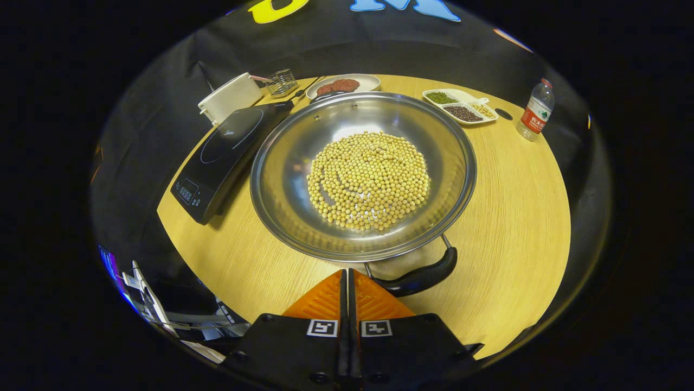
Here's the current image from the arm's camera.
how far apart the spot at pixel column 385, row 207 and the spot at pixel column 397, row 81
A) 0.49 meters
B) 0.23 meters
A)
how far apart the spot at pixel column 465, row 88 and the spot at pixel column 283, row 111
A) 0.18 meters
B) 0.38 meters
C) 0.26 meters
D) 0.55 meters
D)
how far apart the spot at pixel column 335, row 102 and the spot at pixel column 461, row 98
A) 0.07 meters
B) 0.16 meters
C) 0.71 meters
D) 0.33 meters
D)
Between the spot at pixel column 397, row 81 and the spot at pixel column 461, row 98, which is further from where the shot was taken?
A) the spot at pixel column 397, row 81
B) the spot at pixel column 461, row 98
A)
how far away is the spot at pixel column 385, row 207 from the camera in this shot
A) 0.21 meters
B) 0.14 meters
A)
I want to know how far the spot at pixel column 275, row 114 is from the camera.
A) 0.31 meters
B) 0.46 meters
A)
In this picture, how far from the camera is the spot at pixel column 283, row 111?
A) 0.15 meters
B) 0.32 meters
B)
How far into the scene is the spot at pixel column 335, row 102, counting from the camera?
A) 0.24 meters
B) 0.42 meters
A)
